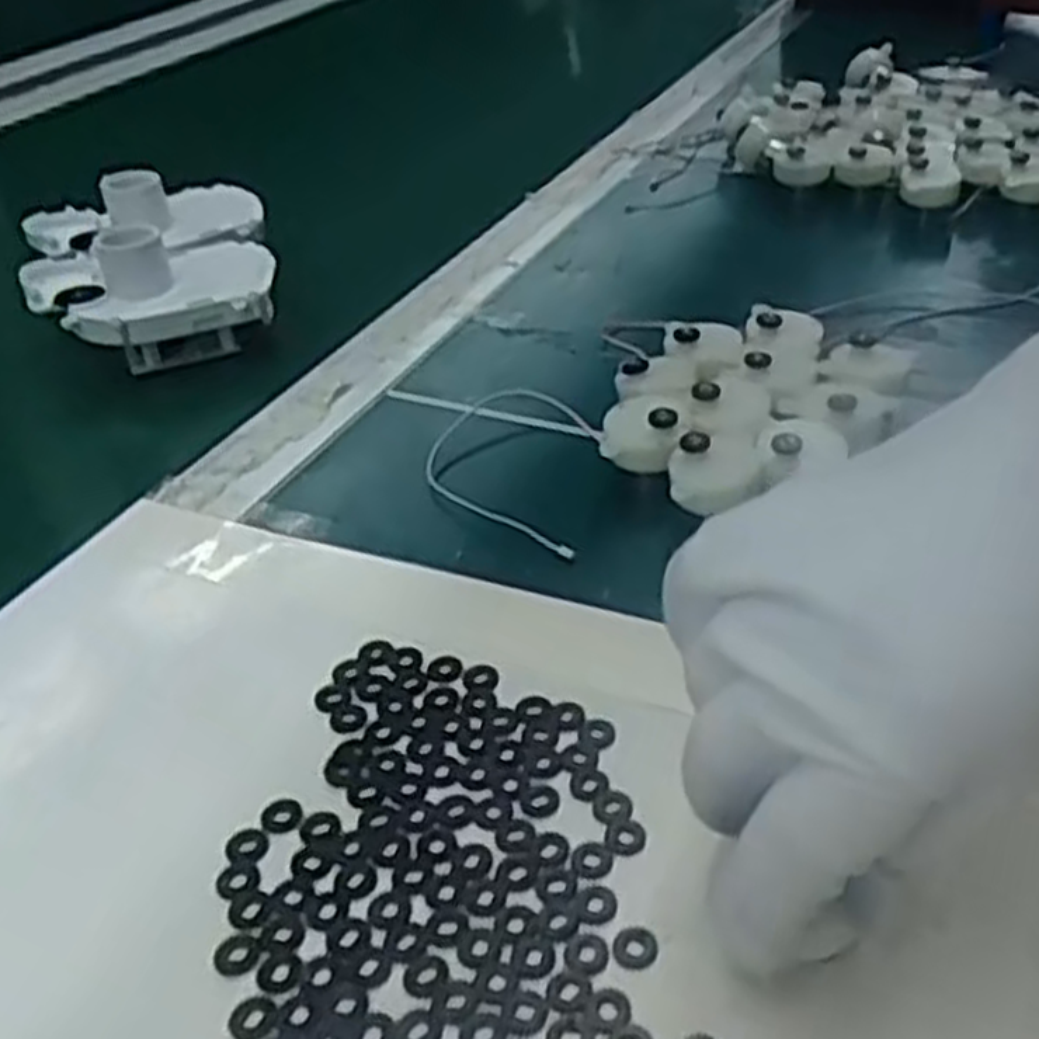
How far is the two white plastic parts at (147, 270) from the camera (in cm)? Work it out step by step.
Edges: (18, 270), (276, 270)
Actual size ≈ 12.1 cm
Size in pixels = 276 - 18 = 258 px
Focal length ≈ 1120 px
Depth = focal length * actual size / size in pixels = 1120 * 12.1 / 258 = 52.5 cm
